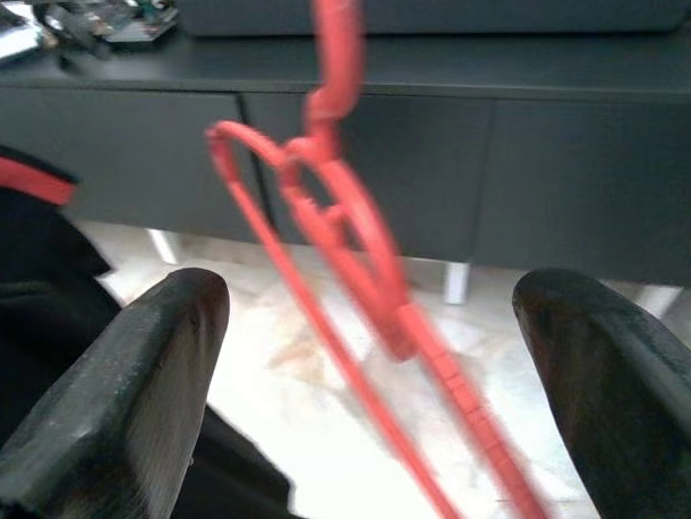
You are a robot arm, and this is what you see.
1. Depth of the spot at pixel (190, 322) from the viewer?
78mm, roughly.
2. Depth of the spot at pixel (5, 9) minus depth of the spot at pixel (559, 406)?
Around 825mm deeper.
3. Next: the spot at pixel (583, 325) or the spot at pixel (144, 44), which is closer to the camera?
I'd say the spot at pixel (583, 325).
